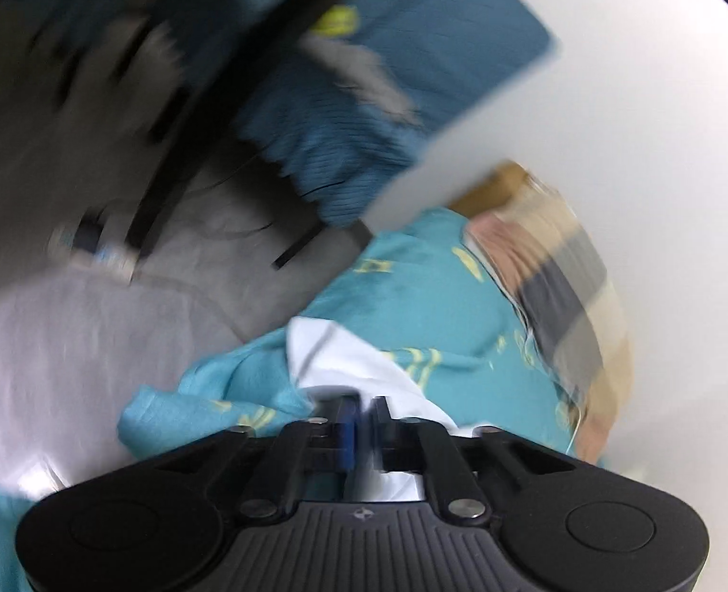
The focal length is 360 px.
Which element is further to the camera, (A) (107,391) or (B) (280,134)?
(B) (280,134)

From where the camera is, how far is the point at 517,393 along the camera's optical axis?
43.8 cm

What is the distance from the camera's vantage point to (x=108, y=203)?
567mm

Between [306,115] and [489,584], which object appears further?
[306,115]

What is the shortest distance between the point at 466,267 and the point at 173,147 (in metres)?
0.473

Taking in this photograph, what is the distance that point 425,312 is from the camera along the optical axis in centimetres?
35.0

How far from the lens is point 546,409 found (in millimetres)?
514

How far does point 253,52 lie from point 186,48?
0.417 metres

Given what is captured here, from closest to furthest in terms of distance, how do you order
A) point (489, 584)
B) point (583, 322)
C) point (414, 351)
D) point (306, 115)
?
point (489, 584) < point (414, 351) < point (306, 115) < point (583, 322)

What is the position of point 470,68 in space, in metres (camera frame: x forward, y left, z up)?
(0.805, -0.292, 0.634)

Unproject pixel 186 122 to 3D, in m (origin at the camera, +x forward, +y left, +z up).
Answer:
(0.396, 0.238, 0.239)

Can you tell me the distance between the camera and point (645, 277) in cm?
84.8

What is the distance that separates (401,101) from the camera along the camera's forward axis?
649 mm

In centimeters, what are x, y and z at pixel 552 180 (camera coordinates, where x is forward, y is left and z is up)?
(88.0, -53.6, 33.8)

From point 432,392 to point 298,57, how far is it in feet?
1.935

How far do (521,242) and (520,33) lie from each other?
63.4cm

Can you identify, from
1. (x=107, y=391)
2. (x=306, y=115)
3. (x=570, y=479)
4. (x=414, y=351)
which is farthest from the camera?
(x=306, y=115)

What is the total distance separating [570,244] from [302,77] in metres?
0.682

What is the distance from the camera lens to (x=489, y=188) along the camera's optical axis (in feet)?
2.728

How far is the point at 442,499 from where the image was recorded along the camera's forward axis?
0.205 ft

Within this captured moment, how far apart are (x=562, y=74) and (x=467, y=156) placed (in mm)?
407

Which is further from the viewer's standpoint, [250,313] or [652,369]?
[652,369]

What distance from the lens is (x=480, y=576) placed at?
0.042 meters
